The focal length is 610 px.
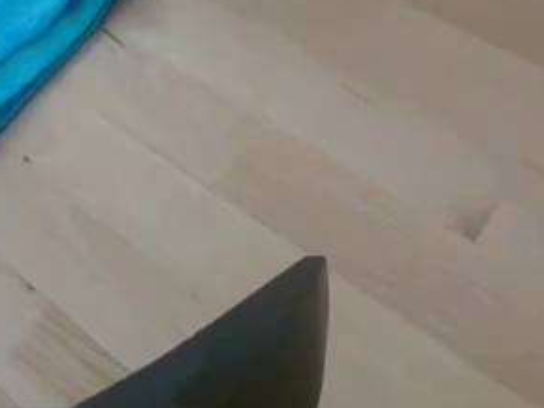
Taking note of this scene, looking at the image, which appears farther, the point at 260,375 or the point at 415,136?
the point at 415,136

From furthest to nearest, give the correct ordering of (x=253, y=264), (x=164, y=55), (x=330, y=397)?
(x=164, y=55) > (x=253, y=264) > (x=330, y=397)

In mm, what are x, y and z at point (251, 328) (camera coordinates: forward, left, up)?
(79, 2, -15)

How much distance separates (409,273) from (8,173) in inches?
9.70

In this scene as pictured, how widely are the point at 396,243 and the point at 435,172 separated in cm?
4.0

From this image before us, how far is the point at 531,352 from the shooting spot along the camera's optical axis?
250 mm

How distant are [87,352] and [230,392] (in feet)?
0.959

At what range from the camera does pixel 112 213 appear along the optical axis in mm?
357

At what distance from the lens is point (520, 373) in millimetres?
250

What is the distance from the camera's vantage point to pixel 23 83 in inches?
15.75

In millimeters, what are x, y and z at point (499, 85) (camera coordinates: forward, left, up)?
(289, -113, 59)

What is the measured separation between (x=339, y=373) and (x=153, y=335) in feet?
0.324

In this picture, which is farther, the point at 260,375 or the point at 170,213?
the point at 170,213

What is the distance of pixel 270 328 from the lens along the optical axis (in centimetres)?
7.8

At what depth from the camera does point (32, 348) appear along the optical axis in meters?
0.351

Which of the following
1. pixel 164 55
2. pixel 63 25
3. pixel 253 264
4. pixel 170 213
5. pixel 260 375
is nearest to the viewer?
pixel 260 375

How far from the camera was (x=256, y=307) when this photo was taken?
0.085 m

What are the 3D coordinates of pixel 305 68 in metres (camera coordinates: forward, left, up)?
(0.336, -0.019, 0.074)

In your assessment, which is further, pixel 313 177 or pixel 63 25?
pixel 63 25

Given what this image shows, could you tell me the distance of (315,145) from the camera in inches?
12.59

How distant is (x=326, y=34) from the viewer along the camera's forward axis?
337mm

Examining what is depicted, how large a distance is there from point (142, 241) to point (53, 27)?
15.9 cm

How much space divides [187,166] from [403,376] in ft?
0.529
